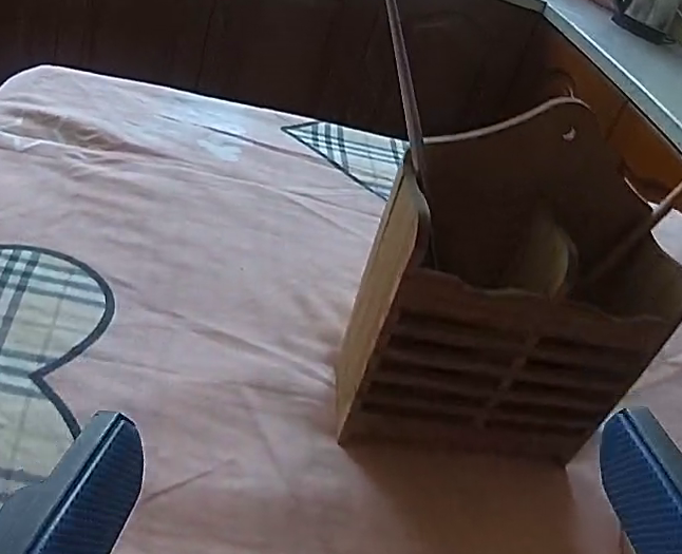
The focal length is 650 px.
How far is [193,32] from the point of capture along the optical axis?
1241mm

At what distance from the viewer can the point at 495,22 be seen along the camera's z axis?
126.5 cm

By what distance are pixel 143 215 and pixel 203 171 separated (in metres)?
0.068

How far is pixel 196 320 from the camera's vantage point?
12.78 inches

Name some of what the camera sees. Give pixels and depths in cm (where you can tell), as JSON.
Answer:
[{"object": "wooden utensil holder", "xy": [509, 330], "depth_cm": 25.5}, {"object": "pink tablecloth", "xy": [203, 320], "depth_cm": 32.6}, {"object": "grey counter", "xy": [667, 77]}]

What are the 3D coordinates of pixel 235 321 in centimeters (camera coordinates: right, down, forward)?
(-5.2, 2.2, 33.2)

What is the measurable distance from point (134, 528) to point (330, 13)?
1.154 meters

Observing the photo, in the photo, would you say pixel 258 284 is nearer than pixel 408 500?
No

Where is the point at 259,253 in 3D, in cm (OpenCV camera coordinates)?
(-4.6, -1.3, 38.0)

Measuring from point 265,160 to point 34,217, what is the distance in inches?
6.83

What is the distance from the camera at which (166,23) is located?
48.56 inches

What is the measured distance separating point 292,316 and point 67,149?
19.5cm

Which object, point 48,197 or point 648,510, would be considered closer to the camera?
point 648,510

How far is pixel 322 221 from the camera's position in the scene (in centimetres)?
42.3

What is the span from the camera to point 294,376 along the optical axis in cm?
31.2

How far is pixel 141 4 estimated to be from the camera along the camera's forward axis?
3.978ft

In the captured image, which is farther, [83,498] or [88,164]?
[88,164]

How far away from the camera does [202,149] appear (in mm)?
455
